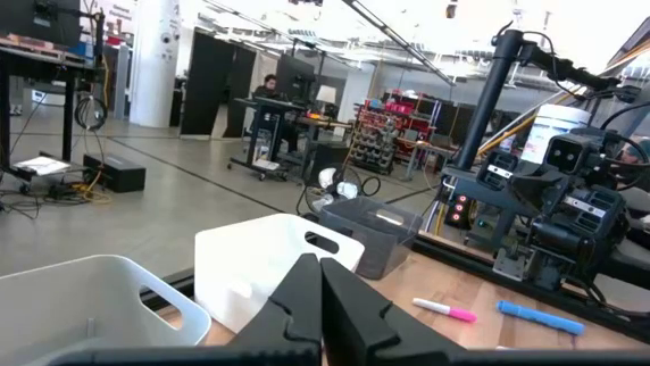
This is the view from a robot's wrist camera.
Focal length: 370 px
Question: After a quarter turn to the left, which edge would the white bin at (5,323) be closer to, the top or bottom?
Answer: Bottom.

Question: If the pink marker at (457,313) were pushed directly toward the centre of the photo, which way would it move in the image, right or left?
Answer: Left.

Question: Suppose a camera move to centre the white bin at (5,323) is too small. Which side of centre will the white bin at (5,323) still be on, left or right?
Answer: Left.

